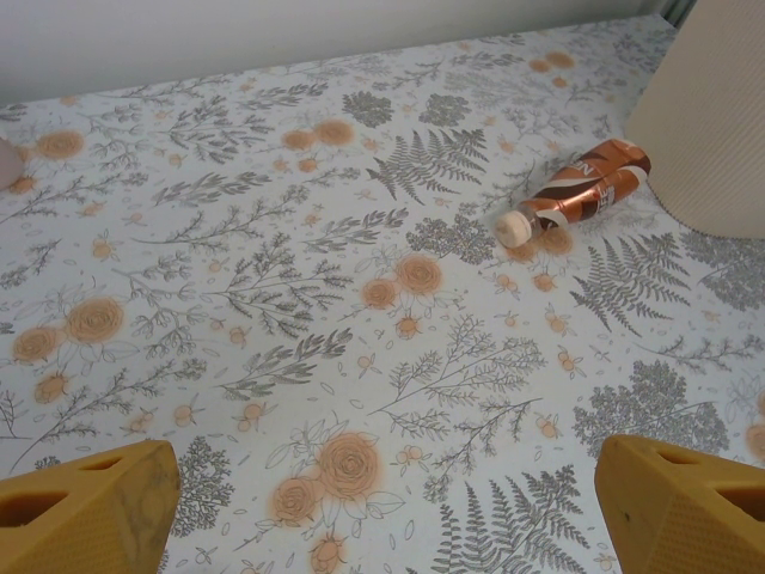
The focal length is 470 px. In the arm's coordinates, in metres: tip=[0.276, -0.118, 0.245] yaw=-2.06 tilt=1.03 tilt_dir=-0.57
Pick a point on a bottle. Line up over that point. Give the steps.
Bottle: at (612, 170)
Spot straight below the gripper: (337, 551)
Gap right in the picture ≈ 0.243 m
Gap up in the picture ≈ 0.311 m
Picture right, in the arm's axes = (cos(yaw), sin(yaw)) = (cos(-2.06), sin(-2.06)) = (-0.470, -0.883)
Picture up, in the arm's axes = (-sin(yaw), cos(yaw)) = (0.883, -0.470)
Move = gap right × picture right + gap up × picture up = 0.243 × (-0.470, -0.883) + 0.311 × (0.883, -0.470) = (0.160, -0.361) m
New position = tip + move = (0.276, -0.118) + (0.160, -0.361) = (0.436, -0.479) m
Length of the move = √(0.160² + (-0.361)²) = 0.395 m
Lined up before the move (within 0.02 m)? 0.395 ≥ 0.02, so no
